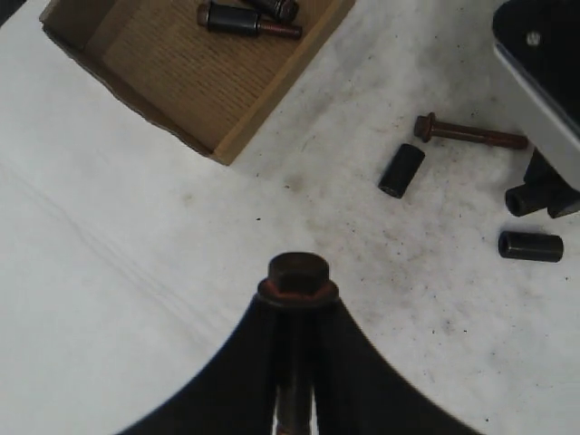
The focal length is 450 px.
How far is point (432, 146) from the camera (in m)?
0.309
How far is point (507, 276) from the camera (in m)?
0.298
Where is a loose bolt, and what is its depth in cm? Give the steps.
Location: (470, 135)
Opposite edges: (414, 126), (516, 134)
Apparent size = sqrt((516 - 414)**2 + (134 - 126)**2) = 102 px
Actual size ~ 6.8 cm
Distance from the camera = focal length * actual size / apparent size = 450 * 6.8 / 102 = 30.0 cm
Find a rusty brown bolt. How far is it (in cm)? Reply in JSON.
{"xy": [296, 281], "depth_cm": 10.4}
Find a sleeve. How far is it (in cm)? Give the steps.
Location: (401, 169)
Opposite edges: (387, 194), (414, 146)
Apparent size = sqrt((414 - 387)**2 + (194 - 146)**2) = 55 px
Actual size ~ 3.6 cm
Distance from the camera = focal length * actual size / apparent size = 450 * 3.6 / 55 = 29.5 cm
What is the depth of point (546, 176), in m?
0.264
